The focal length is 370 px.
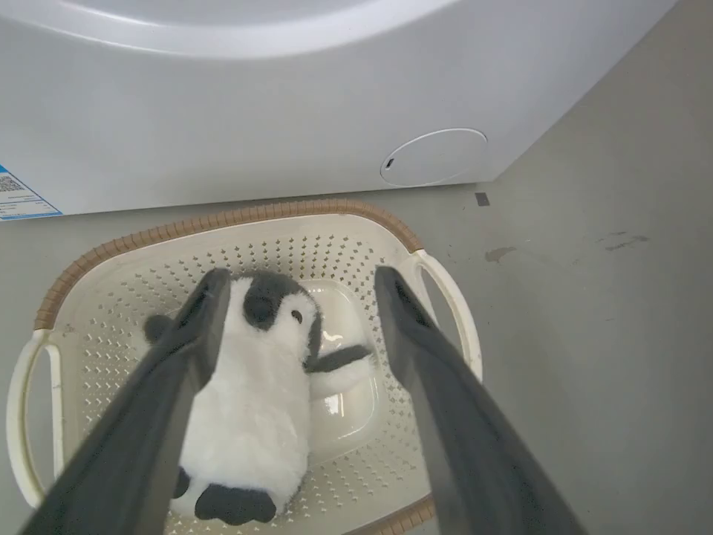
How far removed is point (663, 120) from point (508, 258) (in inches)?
16.00

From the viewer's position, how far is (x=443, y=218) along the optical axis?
1.633 feet

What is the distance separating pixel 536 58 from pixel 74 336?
1.383ft

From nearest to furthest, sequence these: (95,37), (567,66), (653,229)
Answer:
1. (95,37)
2. (567,66)
3. (653,229)

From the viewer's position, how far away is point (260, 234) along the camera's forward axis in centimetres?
31.0

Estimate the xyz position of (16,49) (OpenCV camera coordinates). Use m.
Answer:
(-0.209, -0.135, 0.188)

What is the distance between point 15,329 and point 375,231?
41.2 centimetres

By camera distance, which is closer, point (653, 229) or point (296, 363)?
point (296, 363)

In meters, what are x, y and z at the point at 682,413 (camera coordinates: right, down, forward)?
(0.392, 0.176, 0.472)

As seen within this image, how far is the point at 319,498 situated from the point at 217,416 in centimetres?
10.8

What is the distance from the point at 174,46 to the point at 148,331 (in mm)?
264

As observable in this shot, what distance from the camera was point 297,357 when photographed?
0.322 meters

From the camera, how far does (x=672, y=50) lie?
69.0 centimetres

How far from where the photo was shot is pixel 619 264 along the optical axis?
1.724 feet

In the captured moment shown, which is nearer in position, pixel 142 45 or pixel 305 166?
pixel 142 45

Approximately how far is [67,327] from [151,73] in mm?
198

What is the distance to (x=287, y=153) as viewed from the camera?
34.6cm

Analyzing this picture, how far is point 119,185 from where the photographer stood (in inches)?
13.42

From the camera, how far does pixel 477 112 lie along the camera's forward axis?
0.344 metres

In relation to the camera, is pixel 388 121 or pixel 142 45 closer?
pixel 142 45

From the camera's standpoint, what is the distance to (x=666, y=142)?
0.615m

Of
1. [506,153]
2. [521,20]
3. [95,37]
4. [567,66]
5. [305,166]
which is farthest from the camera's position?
[506,153]

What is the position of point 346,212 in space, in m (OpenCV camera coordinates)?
(-0.010, -0.046, 0.306)
